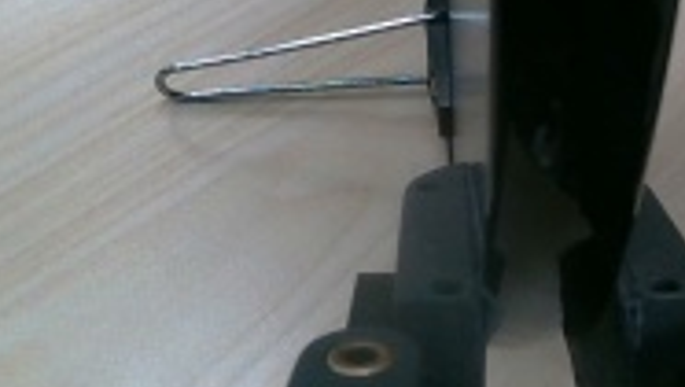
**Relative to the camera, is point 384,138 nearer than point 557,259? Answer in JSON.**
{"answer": false}

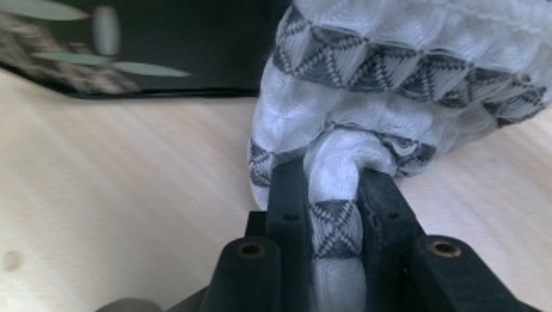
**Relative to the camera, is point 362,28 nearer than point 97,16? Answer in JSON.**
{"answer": true}

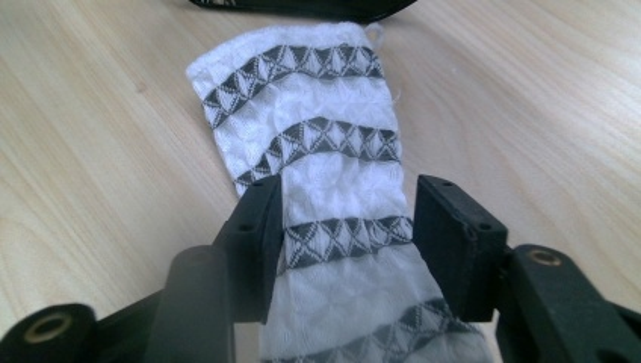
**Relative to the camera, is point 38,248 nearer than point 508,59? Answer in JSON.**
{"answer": true}

